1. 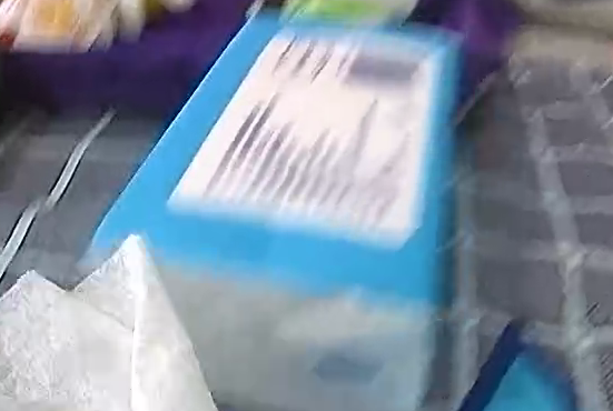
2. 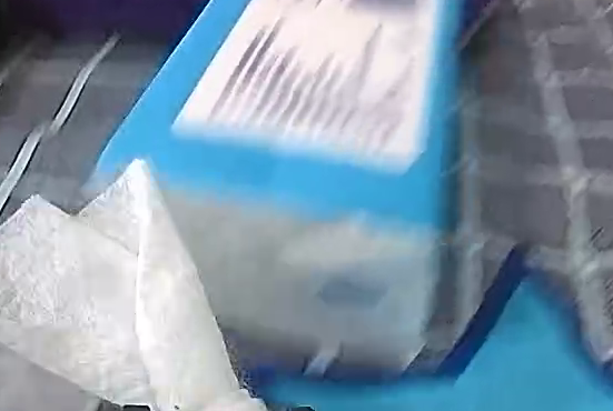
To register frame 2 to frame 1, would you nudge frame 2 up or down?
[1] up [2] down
2
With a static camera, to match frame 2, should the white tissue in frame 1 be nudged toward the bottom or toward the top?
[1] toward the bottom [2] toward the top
2
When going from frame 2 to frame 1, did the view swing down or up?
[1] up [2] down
1
